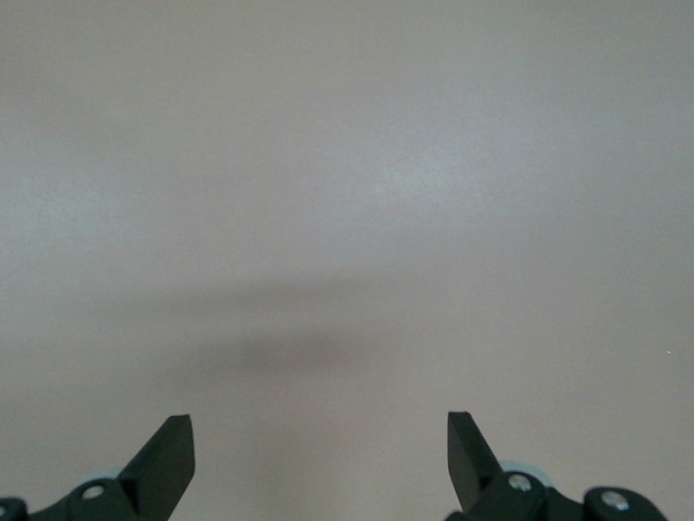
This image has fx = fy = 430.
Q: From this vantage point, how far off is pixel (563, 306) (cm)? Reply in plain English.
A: Pixel (563, 306) sits 57.6 centimeters from the camera.
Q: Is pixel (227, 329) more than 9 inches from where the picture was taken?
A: yes
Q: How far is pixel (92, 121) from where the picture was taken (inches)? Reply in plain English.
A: From the viewpoint of this photo, pixel (92, 121) is 22.8 inches away.
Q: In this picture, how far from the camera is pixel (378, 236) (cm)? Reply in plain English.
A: The range from the camera to pixel (378, 236) is 57.8 centimeters.
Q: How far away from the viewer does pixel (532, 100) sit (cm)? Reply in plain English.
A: Pixel (532, 100) appears at a camera distance of 55.1 centimeters.
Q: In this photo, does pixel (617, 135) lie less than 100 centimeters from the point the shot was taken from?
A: yes
